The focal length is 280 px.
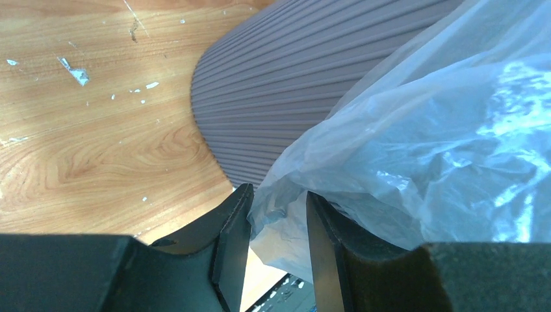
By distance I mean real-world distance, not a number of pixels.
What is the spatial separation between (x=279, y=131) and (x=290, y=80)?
0.091 feet

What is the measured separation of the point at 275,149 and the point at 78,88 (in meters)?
0.122

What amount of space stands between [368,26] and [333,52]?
1.7 centimetres

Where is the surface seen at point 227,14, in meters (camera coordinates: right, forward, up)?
(-0.044, 0.230, 0.119)

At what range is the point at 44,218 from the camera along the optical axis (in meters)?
0.156

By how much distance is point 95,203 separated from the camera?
17.3 cm

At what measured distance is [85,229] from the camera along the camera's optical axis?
0.557ft

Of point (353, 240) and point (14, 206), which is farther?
point (14, 206)

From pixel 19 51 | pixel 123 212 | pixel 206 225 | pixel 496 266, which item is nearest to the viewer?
pixel 496 266

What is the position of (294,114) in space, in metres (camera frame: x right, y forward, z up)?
(0.007, 0.140, 0.022)

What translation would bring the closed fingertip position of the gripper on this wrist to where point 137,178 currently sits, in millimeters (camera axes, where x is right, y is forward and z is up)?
(-96, 40, 5)

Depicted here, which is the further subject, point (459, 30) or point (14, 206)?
point (14, 206)

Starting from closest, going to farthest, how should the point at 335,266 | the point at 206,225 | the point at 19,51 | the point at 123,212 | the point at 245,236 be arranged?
the point at 335,266, the point at 206,225, the point at 245,236, the point at 19,51, the point at 123,212

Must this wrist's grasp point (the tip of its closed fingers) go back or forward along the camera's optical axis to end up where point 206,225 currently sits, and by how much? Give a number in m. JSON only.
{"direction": "back", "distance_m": 0.059}

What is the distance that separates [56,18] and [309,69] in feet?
0.480

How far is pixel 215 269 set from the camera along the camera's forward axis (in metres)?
0.067

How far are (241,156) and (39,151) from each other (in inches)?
4.46

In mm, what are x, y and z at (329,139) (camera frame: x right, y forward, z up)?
(19, 107, 7)

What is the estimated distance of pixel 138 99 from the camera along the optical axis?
18.7cm

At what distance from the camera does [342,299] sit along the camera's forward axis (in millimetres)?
62

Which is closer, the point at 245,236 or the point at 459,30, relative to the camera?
the point at 459,30

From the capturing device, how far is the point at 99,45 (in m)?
0.170

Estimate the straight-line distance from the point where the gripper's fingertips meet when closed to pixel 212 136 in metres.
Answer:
0.084

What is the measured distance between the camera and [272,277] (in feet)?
0.928

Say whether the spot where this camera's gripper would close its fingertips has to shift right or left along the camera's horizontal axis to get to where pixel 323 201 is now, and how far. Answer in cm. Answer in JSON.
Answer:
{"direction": "right", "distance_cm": 1.9}

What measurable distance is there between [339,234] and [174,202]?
0.516ft

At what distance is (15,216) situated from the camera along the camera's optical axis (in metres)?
0.148
